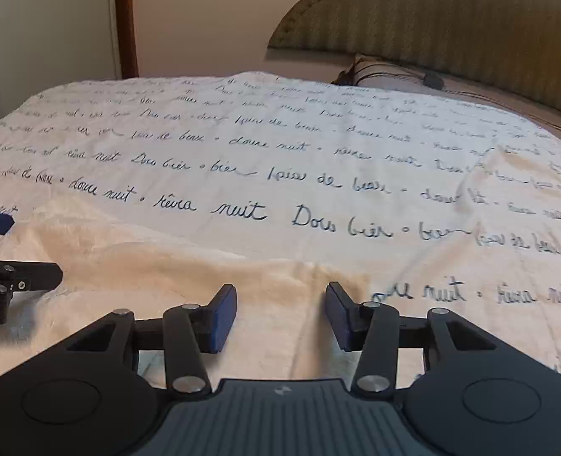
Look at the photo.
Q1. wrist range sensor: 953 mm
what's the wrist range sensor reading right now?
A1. 953 mm

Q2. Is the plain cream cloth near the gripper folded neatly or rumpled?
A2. It's rumpled.

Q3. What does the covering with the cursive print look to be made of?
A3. Woven fabric, maybe cotton

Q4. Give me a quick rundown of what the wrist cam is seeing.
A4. A bed-like surface covered in pale fabric printed with rows of dark cursive writing fills most of the view. A plain cream or peach cloth lies bunched up near the front, and black gripper parts show along the bottom and left edges. Something with an olive-brown curved top is at the back.

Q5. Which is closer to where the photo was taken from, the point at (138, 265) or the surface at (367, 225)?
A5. The point at (138, 265)

